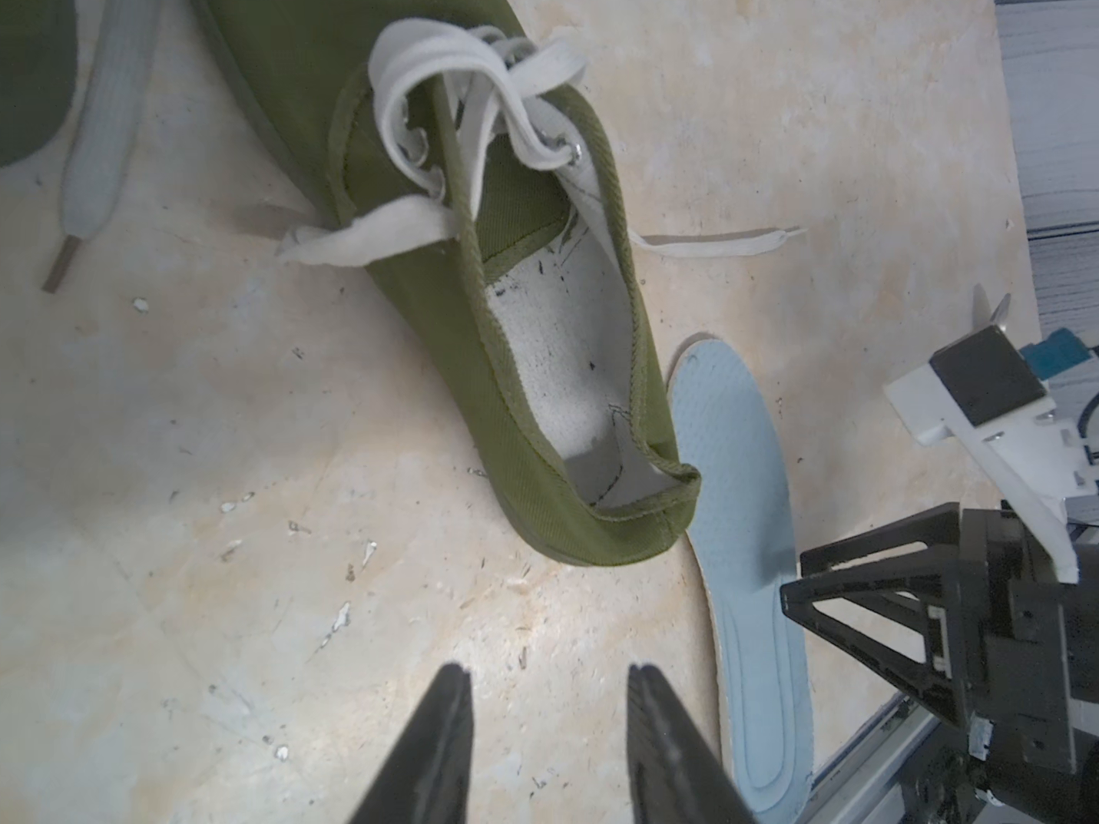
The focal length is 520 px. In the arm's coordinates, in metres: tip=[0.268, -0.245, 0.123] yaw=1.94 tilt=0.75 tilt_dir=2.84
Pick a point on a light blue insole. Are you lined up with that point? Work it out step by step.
Light blue insole: pixel (719, 406)
Spot straight below the gripper: (382, 560)
Gap right in the picture ≈ 0.172 m
Gap up in the picture ≈ 0.058 m
Picture right, in the arm's axes = (cos(yaw), sin(yaw)) = (cos(1.94), sin(1.94)) = (-0.361, 0.933)
Picture up, in the arm's axes = (-sin(yaw), cos(yaw)) = (-0.933, -0.361)
Move = gap right × picture right + gap up × picture up = 0.172 × (-0.361, 0.933) + 0.058 × (-0.933, -0.361) = (-0.116, 0.140) m
New position = tip + move = (0.268, -0.245) + (-0.116, 0.140) = (0.152, -0.105) m
Length of the move = √((-0.116)² + 0.140²) = 0.182 m
Lined up (within 0.02 m)? 0.182 ≥ 0.02, so no
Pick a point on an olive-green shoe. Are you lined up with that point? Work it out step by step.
Olive-green shoe: pixel (427, 124)
Spot straight below the gripper: (382, 560)
Gap right in the picture ≈ -0.011 m (as if seen from straight overhead; perspective puts the point's pixel right of the landing spot)
Gap up in the picture ≈ 0.117 m
Picture right, in the arm's axes = (cos(yaw), sin(yaw)) = (cos(1.94), sin(1.94)) = (-0.361, 0.933)
Picture up, in the arm's axes = (-sin(yaw), cos(yaw)) = (-0.933, -0.361)
Move = gap right × picture right + gap up × picture up = -0.011 × (-0.361, 0.933) + 0.117 × (-0.933, -0.361) = (-0.105, -0.053) m
New position = tip + move = (0.268, -0.245) + (-0.105, -0.053) = (0.163, -0.298) m
Length of the move = √((-0.105)² + (-0.053)²) = 0.118 m
Lined up (within 0.02 m)? 0.118 ≥ 0.02, so no
